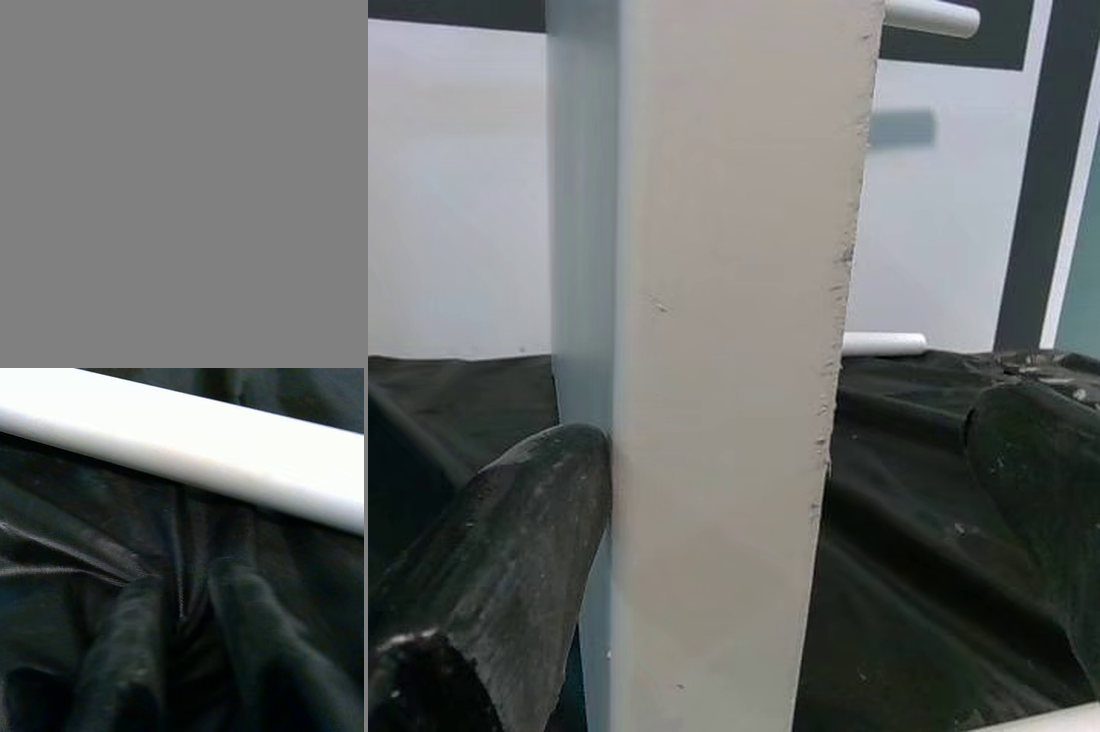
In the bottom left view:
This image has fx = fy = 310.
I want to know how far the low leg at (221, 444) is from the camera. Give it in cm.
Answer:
Estimated at 8.6 cm.
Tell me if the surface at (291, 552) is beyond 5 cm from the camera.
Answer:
Yep
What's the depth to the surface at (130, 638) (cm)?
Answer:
Roughly 6.0 cm.
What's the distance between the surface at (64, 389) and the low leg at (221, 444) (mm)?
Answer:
That's roughly 49 mm.
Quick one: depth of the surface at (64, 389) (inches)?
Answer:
The depth is 3.4 in.
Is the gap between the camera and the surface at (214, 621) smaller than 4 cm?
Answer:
Nope
